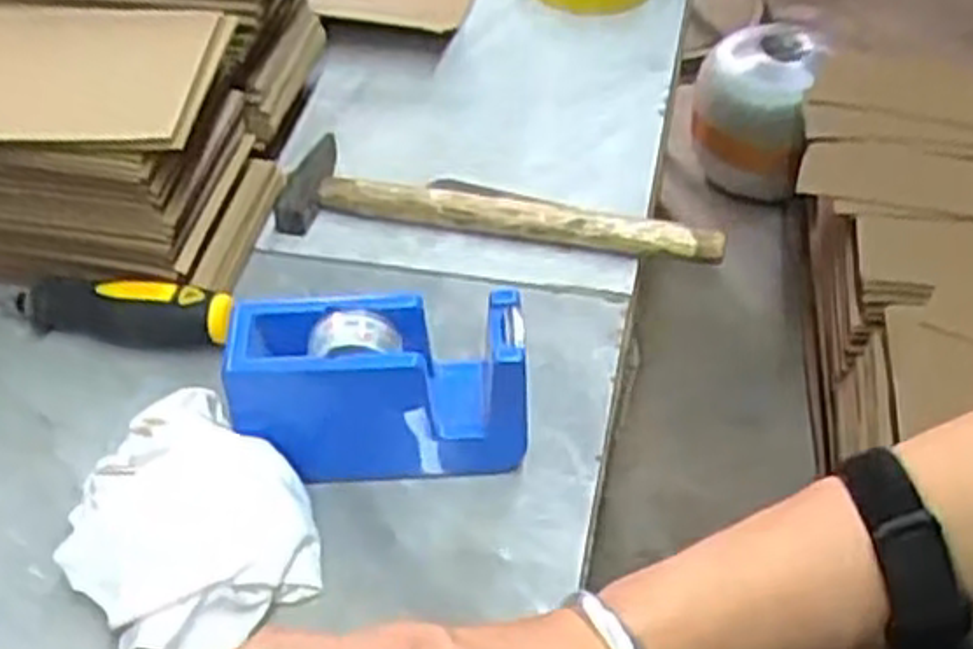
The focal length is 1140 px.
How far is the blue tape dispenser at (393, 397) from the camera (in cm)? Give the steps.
Opposite edges: (222, 390), (527, 377)
True size across the line of sight ≈ 13.7 cm
Size in pixels = sqrt((527 - 222)^2 + (390 - 377)^2) = 305 px
Distance = focal length * true size / size in pixels = 1140 * 13.7 / 305 = 51.2 cm
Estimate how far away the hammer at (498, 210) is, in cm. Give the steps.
Opposite edges: (273, 204), (723, 235)
True size across the line of sight ≈ 25.4 cm
Size in pixels = sqrt((723 - 273)^2 + (235 - 204)^2) = 451 px
Distance = focal length * true size / size in pixels = 1140 * 25.4 / 451 = 64.2 cm
